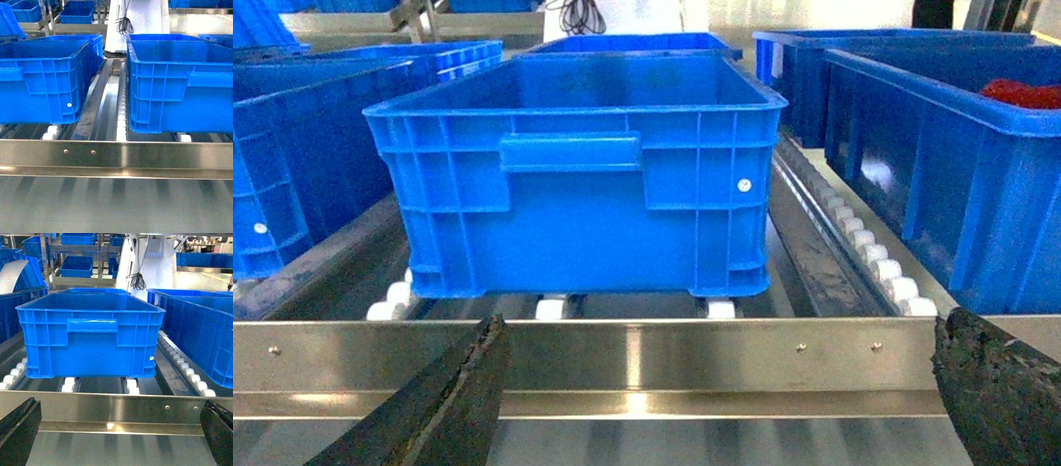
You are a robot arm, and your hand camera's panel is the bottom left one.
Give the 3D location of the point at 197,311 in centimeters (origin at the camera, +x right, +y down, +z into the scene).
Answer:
(23.0, -10.9, 57.3)

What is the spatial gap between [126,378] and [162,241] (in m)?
1.36

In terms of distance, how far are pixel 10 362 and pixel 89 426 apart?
0.32m

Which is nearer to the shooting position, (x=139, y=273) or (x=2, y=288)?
(x=2, y=288)

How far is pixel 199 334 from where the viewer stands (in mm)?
562

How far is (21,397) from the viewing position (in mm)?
364

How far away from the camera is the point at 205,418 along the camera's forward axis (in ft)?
0.34

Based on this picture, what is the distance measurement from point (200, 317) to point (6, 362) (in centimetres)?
55.8

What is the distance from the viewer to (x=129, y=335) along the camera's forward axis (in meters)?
0.43

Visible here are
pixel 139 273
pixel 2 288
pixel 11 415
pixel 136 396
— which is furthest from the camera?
pixel 139 273

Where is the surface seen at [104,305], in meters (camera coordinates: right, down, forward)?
(-0.051, -0.184, 0.812)

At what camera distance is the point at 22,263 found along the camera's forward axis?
2.320 feet

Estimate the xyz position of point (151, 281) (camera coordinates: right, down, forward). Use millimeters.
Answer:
(273, -537, 1567)

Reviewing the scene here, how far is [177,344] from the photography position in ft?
2.40

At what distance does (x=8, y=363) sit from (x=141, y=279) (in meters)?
1.26

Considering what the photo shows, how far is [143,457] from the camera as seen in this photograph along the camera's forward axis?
2.161ft

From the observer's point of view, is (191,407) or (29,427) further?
(191,407)

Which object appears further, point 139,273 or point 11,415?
point 139,273

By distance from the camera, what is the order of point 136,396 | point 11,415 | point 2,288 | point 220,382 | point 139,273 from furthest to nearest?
point 139,273 → point 2,288 → point 220,382 → point 136,396 → point 11,415

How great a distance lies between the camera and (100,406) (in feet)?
1.24

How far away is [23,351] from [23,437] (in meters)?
0.61

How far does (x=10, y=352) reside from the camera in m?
0.58

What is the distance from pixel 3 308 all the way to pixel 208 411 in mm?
700
